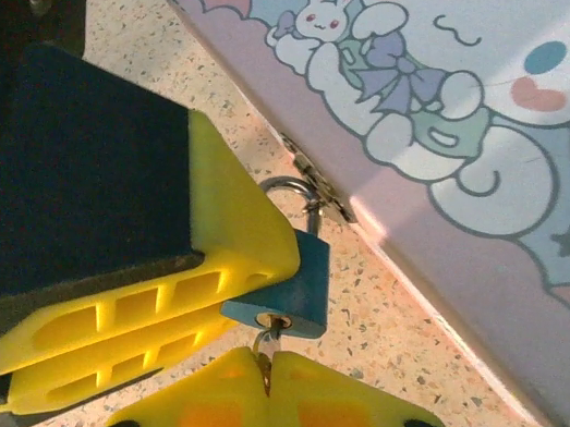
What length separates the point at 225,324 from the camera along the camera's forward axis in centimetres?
10.2

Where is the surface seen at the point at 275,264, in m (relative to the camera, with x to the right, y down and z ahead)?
(-0.002, 0.011, 0.088)

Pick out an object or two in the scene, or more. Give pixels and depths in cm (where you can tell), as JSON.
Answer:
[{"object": "key", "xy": [265, 341], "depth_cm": 9.5}, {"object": "blue padlock", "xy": [290, 288], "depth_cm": 9.9}, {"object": "rabbit-print tin", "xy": [481, 82]}]

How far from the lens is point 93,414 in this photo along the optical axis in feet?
0.549

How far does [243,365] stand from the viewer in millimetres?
82

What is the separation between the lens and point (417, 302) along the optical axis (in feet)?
0.482

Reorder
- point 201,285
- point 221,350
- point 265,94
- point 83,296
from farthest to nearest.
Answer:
point 221,350 > point 265,94 > point 201,285 > point 83,296

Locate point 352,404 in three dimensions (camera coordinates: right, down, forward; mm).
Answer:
(11, 32, 70)

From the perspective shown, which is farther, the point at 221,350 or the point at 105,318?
the point at 221,350

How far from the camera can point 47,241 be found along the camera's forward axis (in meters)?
0.057

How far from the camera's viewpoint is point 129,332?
0.277 ft

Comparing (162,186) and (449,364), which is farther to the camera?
(449,364)

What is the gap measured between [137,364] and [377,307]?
3.37 inches

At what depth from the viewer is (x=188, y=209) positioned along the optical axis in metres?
0.071

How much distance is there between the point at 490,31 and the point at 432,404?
109mm

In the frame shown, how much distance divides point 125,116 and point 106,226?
0.97 inches

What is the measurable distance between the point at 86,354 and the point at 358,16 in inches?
3.73

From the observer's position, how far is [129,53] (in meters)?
0.233
